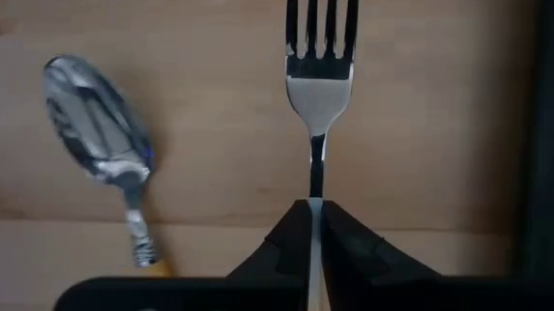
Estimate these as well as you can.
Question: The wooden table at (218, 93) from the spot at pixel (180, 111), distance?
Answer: 2 cm.

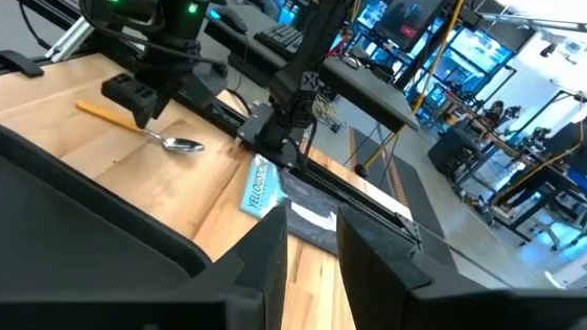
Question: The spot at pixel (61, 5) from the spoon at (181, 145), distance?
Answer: 37 cm.

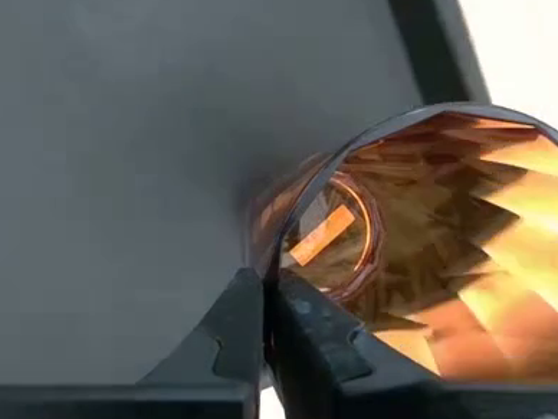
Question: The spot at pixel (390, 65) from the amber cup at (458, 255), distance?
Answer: 11 cm.

